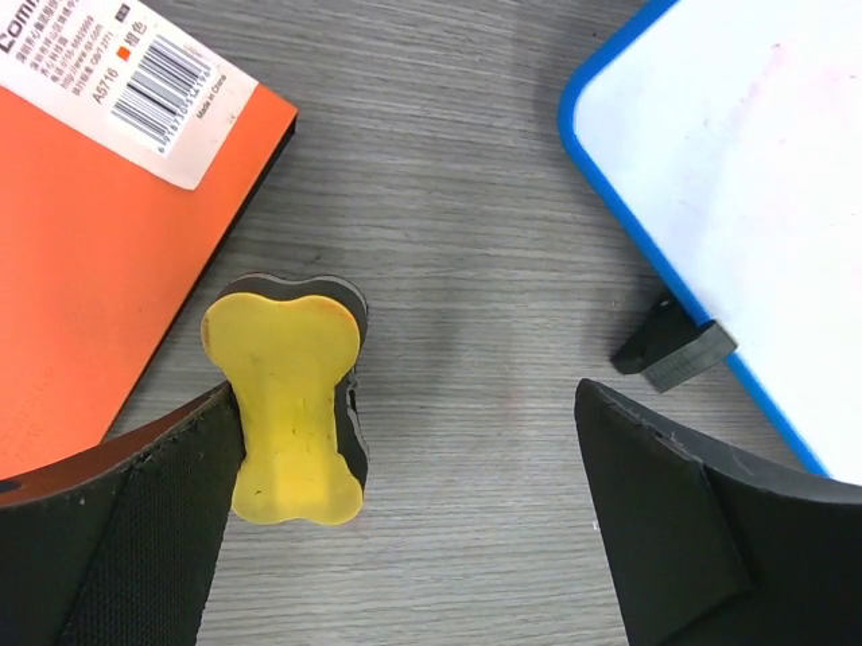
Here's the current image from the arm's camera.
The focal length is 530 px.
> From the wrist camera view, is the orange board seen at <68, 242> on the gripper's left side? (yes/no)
yes
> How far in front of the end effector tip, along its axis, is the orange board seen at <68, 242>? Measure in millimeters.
33
